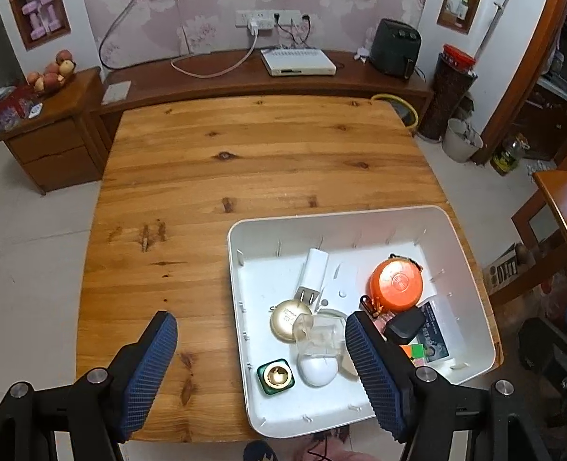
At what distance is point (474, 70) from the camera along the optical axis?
47.59 inches

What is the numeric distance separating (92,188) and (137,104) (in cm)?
47.7

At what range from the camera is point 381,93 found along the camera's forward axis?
127.6 cm

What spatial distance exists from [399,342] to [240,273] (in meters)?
0.222

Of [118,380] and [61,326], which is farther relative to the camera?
[61,326]

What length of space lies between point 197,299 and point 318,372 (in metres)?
0.177

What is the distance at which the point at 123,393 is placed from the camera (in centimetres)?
6.4

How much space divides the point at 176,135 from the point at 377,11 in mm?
1429

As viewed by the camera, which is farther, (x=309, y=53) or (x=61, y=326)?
(x=309, y=53)

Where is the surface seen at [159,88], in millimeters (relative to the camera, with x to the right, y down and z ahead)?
(-526, -624, 1085)

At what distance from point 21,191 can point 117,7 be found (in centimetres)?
112.8

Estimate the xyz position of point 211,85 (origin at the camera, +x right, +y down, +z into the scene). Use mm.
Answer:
(-292, -620, 1108)

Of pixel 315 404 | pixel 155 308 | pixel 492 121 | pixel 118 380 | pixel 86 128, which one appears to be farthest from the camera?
pixel 492 121

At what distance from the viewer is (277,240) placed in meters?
0.371

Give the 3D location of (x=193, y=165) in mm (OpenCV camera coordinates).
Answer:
(-153, -113, 478)

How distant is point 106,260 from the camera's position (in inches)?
14.56

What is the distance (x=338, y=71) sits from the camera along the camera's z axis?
1265 mm

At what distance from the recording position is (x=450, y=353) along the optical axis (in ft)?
0.959

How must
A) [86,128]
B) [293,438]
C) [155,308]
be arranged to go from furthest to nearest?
[86,128]
[293,438]
[155,308]

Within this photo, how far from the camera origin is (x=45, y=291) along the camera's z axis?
35.56 inches

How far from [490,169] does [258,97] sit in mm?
1755

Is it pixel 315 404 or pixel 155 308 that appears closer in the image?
pixel 315 404

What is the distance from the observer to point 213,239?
0.408 metres
